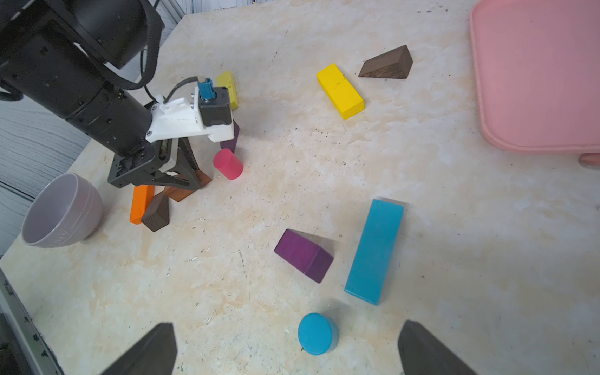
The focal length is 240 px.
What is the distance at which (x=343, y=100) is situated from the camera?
310mm

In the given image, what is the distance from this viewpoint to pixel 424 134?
269 millimetres

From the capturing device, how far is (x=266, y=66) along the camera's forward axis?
424 mm

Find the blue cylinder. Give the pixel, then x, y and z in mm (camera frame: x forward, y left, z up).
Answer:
[317,334], at (191, -14, -112)

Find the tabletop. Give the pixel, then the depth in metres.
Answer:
(467, 261), 0.206 metres

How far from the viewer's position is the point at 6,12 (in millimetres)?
147

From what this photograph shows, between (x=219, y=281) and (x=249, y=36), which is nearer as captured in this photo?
(x=219, y=281)

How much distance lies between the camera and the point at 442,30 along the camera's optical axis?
1.070ft

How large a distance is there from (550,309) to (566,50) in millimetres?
241

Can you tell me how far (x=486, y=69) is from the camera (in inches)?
10.99

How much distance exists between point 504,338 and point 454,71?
10.20 inches

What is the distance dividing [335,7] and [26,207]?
0.770 m

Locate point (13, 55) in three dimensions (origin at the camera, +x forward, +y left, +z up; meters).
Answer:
(0.160, 0.204, 0.088)

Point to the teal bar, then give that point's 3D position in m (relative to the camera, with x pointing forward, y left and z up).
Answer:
(375, 250), at (0.222, -0.069, -0.055)

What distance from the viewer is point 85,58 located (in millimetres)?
195

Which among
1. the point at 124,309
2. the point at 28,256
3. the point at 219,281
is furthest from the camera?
the point at 28,256

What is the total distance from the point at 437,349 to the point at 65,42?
0.296 meters

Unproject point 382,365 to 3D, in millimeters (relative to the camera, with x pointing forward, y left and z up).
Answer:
(193, -67, -136)

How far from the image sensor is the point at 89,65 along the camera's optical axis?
0.196 m

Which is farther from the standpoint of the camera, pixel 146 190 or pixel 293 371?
pixel 146 190
